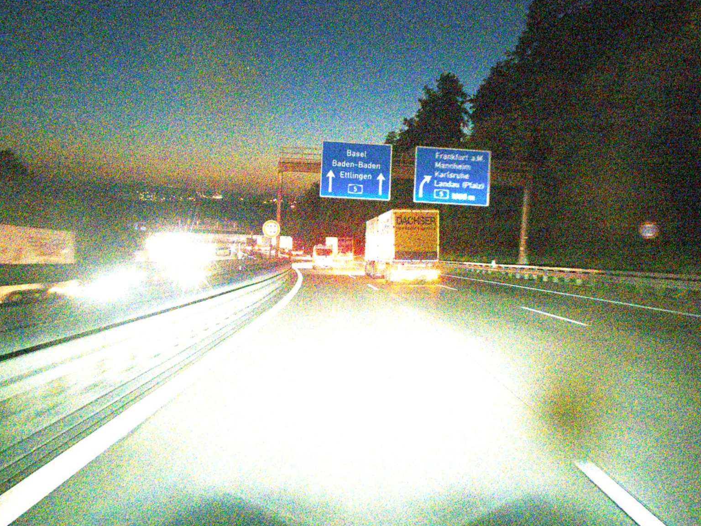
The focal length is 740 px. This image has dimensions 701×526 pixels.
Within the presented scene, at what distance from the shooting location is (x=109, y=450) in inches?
236

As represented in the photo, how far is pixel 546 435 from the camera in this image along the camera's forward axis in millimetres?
6373

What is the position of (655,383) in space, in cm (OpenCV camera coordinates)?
(372, 141, 890)

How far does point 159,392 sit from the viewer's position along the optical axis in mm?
8543

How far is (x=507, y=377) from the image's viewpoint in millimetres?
9420

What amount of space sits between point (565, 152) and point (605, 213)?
869 inches

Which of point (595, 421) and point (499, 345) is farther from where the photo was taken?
point (499, 345)

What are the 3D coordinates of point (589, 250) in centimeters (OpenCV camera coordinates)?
(1556, -77, 4744)

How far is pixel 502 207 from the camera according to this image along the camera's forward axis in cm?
7397

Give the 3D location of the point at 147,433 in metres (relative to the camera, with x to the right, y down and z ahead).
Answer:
(-1.80, 1.44, 6.60)

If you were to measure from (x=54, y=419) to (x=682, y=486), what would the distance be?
5.42m

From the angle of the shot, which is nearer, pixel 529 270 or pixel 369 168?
pixel 529 270

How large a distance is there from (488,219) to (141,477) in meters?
71.0

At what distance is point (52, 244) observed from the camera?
37317 mm

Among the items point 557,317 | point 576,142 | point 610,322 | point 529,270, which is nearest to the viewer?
point 610,322

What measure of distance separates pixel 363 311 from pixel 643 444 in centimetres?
1488

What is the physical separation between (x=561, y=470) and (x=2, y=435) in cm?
464

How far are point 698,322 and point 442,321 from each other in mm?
6031

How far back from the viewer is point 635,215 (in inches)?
1559

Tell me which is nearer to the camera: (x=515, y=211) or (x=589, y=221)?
(x=589, y=221)

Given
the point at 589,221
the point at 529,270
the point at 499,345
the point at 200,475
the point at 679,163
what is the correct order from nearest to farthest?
the point at 200,475 → the point at 499,345 → the point at 679,163 → the point at 589,221 → the point at 529,270

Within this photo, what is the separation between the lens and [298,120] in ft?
178

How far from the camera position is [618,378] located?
936 centimetres
